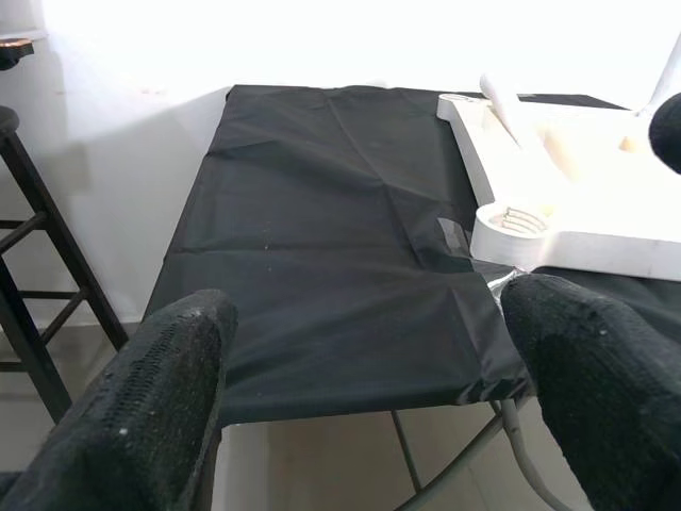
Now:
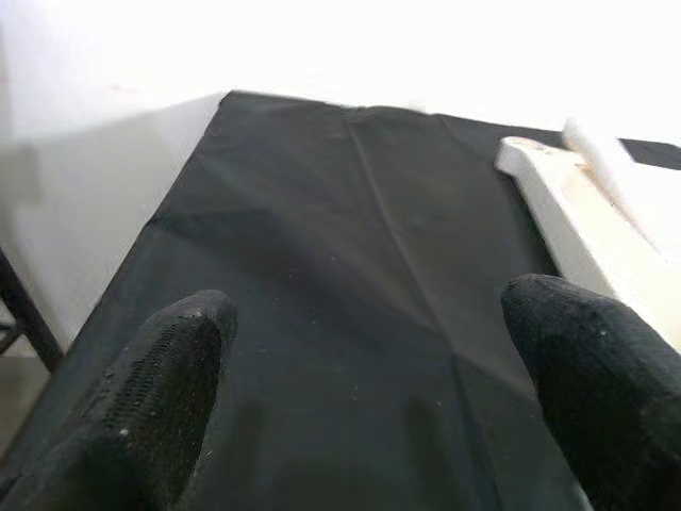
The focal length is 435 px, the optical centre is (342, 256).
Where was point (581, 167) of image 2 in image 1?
[490, 108]
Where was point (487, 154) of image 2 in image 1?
[432, 109]
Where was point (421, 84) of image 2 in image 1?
[382, 66]
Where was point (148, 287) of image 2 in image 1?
[217, 178]
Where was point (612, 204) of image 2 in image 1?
[504, 124]
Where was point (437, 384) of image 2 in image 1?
[382, 205]
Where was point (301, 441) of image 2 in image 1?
[311, 223]
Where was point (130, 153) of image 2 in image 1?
[159, 142]
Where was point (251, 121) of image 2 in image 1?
[256, 101]
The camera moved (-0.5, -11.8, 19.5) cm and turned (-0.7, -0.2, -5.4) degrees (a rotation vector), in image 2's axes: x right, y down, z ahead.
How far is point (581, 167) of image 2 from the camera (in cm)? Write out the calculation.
In image 1: (490, 108)
Lens distortion: small
Corrected for the turn = (490, 108) rotated by (0.7, 0.2, 5.4) degrees = (506, 117)
Disparity in x = 506 - 581 = -75 px
Pixels from centre = 506 - 342 = 164 px
Depth = (focal length × move right - pixels from centre × move ahead) / disparity = (435 × (-0.5) - 164 × 19.5) / (-75) = (-217.5 - 3198) / (-75) = -3415.5 / (-75) = 45.5 cm
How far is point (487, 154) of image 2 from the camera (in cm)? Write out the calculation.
In image 1: (432, 109)
Lens distortion: small
Corrected for the turn = (432, 109) rotated by (0.7, 0.2, 5.4) degrees = (448, 112)
Disparity in y = 112 - 154 = -42 px
Pixels from centre = 112 - 256 = -144 px
Depth = (focal length × move down - pixels from centre × move ahead) / disparity = (435 × (-11.8) - (-144) × 19.5) / (-42) = (-5133 - (-2808)) / (-42) = -2325 / (-42) = 55.4 cm
